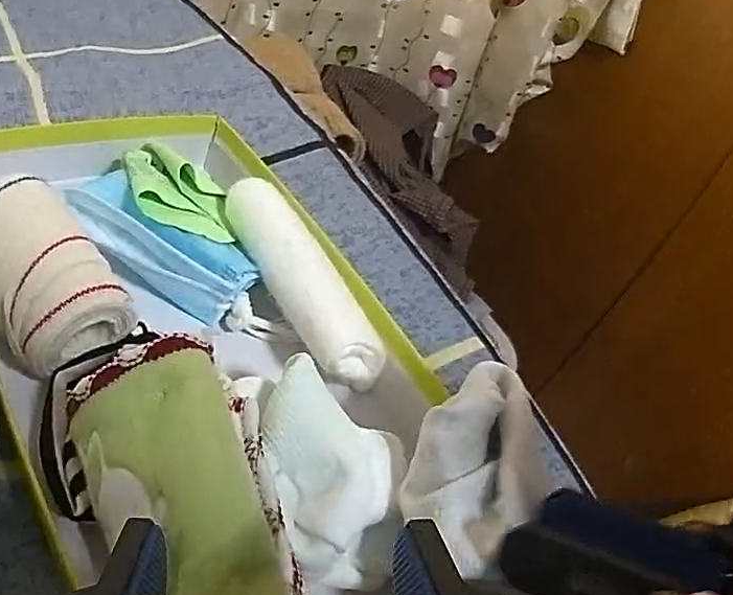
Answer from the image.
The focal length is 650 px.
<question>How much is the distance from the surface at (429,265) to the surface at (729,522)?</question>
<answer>approximately 21.4 centimetres</answer>
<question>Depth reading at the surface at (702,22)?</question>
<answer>approximately 78.7 centimetres</answer>
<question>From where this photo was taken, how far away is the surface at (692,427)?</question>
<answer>approximately 90.0 centimetres</answer>
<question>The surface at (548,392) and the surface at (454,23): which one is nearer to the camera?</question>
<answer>the surface at (454,23)</answer>
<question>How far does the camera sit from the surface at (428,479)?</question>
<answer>approximately 18.4 centimetres</answer>
